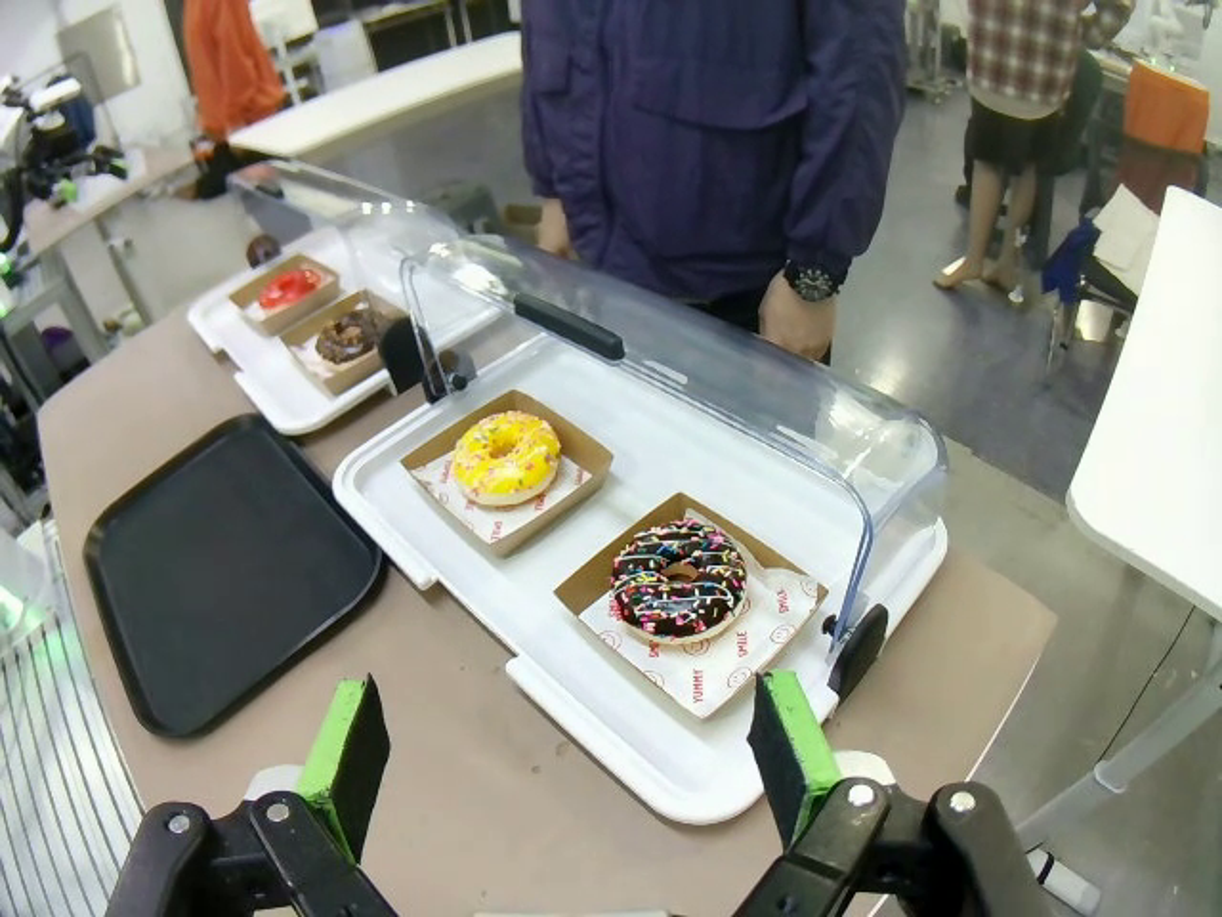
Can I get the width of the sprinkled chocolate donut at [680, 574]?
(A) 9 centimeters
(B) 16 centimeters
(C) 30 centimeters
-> A
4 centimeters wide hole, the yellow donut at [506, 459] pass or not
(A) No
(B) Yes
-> A
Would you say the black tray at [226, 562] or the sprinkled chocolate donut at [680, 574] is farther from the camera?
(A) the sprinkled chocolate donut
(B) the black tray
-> B
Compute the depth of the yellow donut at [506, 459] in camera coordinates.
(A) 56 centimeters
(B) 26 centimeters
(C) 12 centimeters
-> A
